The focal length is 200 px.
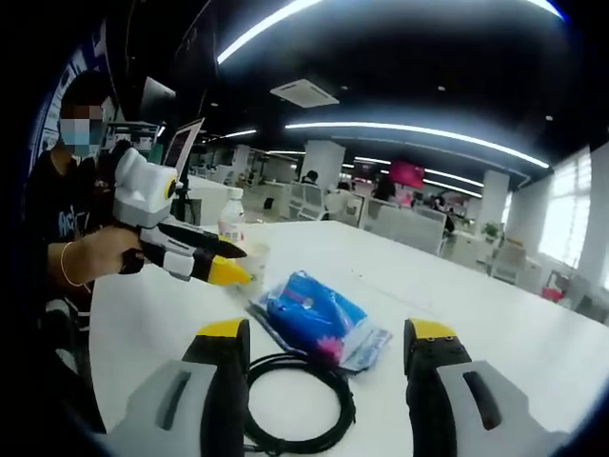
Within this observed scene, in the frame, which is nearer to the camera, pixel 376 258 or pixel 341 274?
pixel 341 274

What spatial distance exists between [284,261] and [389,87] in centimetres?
306.2

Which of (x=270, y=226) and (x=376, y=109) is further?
(x=376, y=109)

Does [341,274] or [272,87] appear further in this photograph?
[272,87]

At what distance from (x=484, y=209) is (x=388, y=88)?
3.37m

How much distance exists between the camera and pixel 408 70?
180.6 cm

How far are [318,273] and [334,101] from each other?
3.35 meters

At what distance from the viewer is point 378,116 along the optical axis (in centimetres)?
326.7

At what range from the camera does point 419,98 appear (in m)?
2.33

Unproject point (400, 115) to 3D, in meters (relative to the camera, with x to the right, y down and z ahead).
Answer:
(1.427, -2.124, 3.009)

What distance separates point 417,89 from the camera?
6.953 ft

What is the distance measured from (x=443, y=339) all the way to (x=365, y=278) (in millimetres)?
469

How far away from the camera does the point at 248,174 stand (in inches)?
185.07

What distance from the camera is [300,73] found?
236.0 cm

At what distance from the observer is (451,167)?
3895 millimetres

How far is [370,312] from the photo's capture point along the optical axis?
36.9cm

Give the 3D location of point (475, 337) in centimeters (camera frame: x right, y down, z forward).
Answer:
(33.4, 22.9, 29.4)

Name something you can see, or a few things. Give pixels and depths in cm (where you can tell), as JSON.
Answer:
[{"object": "tissue pack", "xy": [309, 309], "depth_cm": 25.9}, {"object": "black cable", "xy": [297, 400]}, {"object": "cup", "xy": [252, 259], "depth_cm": 33.4}, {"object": "person", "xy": [67, 190]}]
